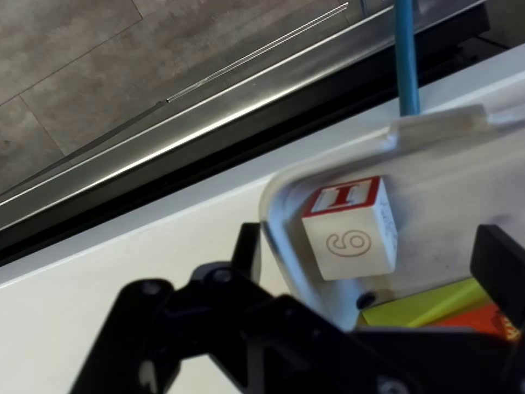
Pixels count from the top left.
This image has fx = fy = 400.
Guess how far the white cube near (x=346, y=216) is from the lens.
15.4 cm.
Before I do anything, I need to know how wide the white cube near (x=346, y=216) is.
3.6 cm.
